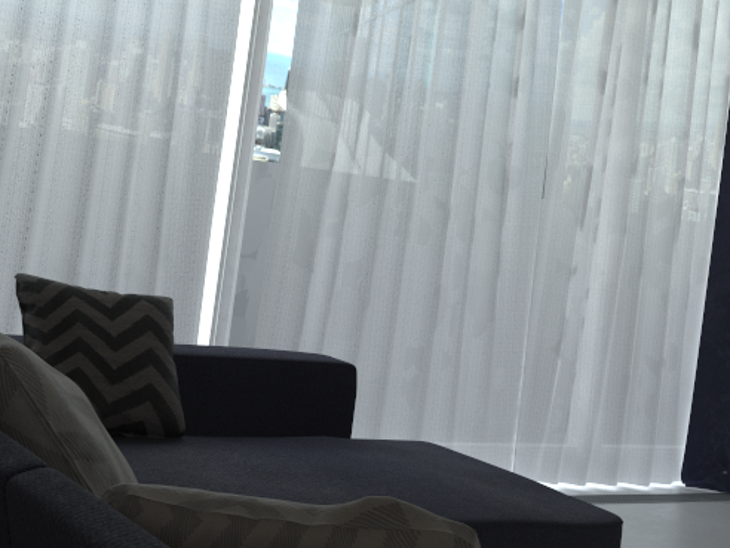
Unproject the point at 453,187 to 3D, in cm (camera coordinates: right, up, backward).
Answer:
(30, 30, -453)

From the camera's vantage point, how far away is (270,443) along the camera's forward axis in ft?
11.0

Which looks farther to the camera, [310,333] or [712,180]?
[712,180]

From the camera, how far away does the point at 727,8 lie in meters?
5.24

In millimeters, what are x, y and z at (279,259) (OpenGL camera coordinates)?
(-275, 50, -4261)

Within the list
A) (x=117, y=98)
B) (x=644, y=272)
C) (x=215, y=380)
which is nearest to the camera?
(x=215, y=380)

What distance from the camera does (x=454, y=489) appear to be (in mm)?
3116

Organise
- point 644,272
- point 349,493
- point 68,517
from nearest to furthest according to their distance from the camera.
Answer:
point 68,517 < point 349,493 < point 644,272

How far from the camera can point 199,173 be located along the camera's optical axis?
13.4 ft

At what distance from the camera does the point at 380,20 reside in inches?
173

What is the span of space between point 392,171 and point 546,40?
0.81m

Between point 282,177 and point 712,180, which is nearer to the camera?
point 282,177

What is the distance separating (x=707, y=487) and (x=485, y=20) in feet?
6.81

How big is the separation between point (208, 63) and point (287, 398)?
113 cm

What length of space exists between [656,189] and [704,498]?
46.4 inches

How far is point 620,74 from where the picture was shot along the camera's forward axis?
5.01 metres

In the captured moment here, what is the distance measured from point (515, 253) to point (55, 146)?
1.74 meters

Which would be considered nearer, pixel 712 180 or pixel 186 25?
pixel 186 25

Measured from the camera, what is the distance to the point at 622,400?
201 inches

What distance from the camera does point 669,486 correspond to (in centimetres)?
533

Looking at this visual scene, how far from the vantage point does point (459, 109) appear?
4500 mm

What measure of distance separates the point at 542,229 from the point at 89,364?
2.16 metres

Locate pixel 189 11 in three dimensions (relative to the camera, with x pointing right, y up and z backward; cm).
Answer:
(-55, 82, -404)
